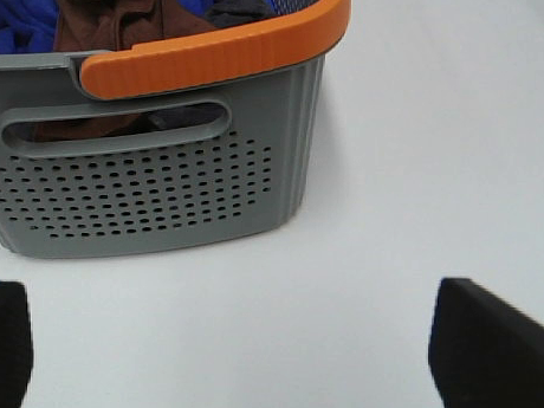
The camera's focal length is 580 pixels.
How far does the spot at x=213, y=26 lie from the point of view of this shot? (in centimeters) 42.6 cm
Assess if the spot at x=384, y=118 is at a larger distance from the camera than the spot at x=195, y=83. yes
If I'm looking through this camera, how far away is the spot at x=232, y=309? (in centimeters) 39.8 cm
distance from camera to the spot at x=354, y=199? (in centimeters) 45.6 cm
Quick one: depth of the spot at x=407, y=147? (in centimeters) 49.0 cm
